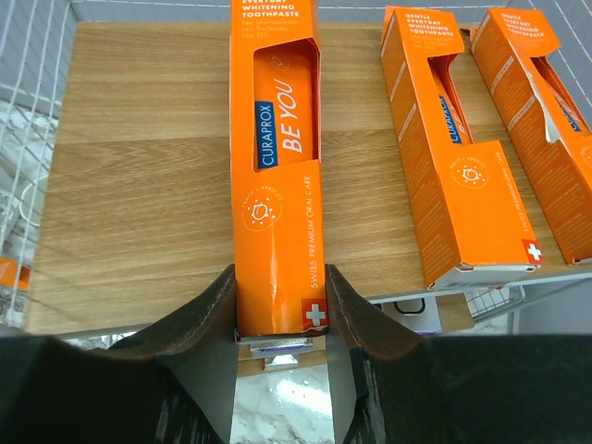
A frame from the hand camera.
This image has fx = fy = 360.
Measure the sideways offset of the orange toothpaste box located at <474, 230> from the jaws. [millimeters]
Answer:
76 mm right or so.
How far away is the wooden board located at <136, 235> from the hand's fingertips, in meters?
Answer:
Approximately 0.070 m.
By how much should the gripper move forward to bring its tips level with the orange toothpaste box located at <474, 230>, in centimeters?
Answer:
Roughly 0.9 cm ahead of the tips.
